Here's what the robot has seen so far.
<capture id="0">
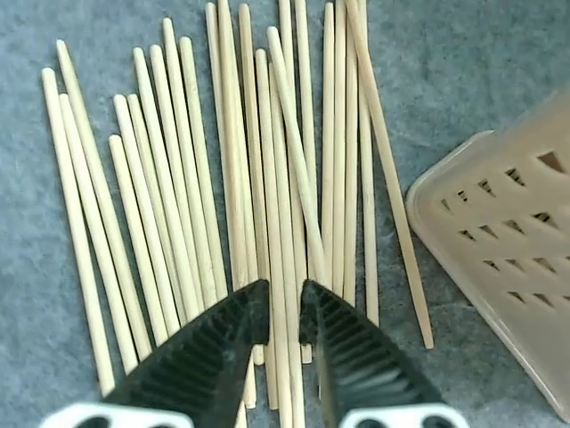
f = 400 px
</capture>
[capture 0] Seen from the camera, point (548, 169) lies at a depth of 11 centimeters.
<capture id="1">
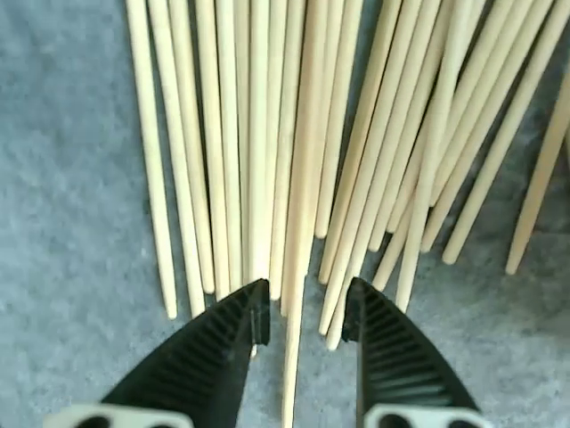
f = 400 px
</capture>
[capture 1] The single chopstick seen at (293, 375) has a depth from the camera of 19 centimeters.
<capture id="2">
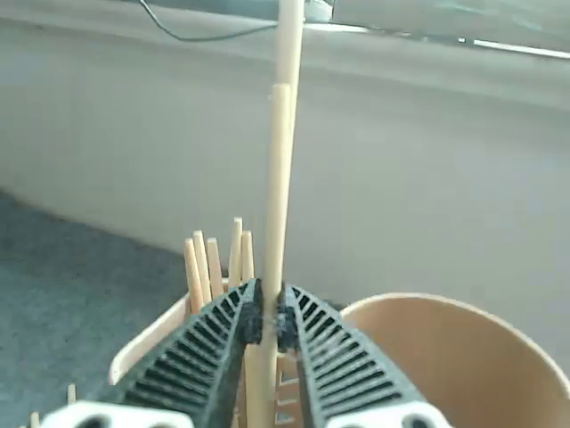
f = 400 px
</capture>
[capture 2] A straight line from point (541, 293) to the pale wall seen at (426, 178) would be 14 centimeters long.
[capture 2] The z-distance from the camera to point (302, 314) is 11 centimeters.
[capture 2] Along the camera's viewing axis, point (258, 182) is 42 centimeters out.
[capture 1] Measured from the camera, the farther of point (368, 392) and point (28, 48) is point (28, 48).
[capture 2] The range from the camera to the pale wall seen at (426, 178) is 35 centimeters.
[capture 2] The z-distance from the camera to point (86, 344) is 35 centimeters.
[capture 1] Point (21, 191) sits 16 centimeters from the camera.
